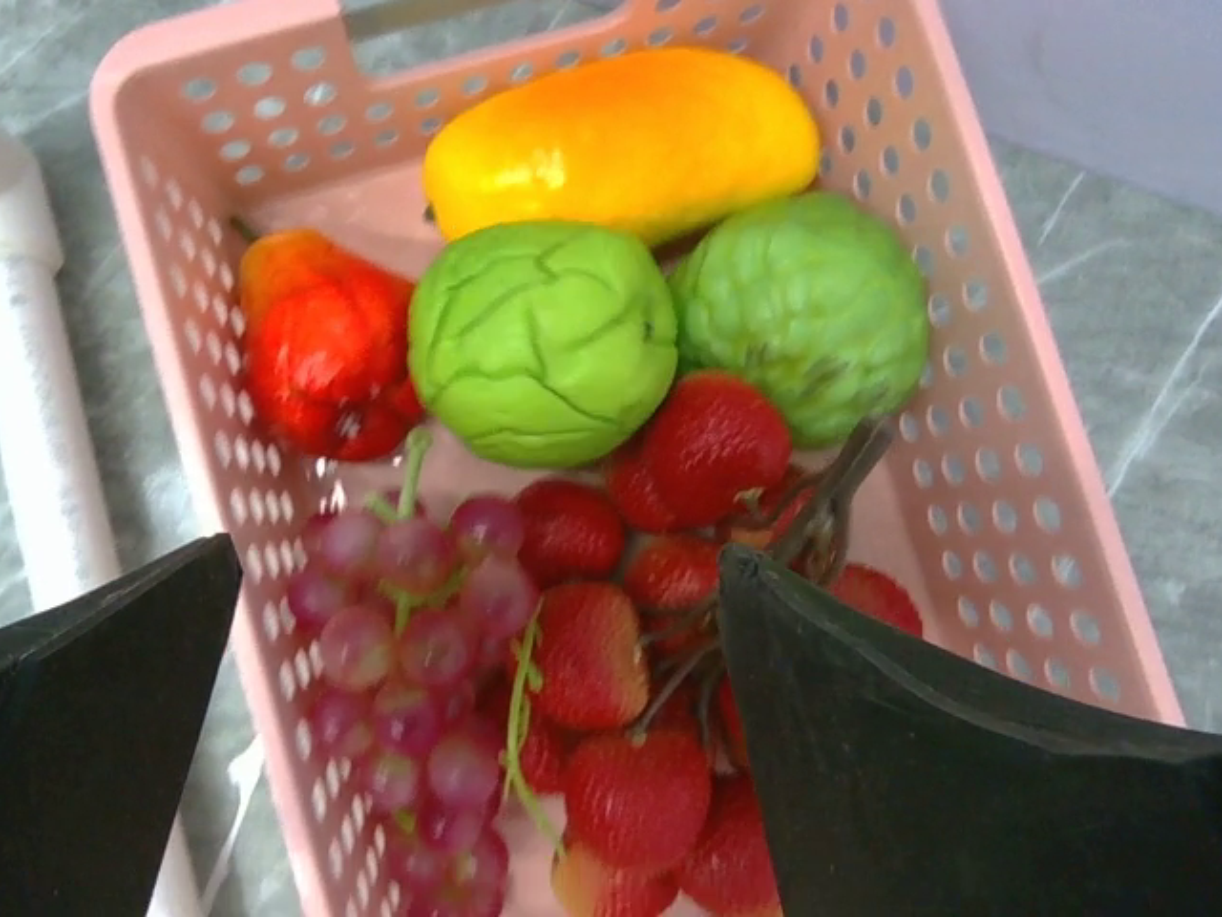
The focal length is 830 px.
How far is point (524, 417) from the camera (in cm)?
20.3
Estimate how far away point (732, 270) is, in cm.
21.9
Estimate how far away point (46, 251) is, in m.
0.260
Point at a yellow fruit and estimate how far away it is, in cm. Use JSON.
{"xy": [657, 138], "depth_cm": 23.4}
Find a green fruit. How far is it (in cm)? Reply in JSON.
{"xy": [539, 314], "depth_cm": 20.2}
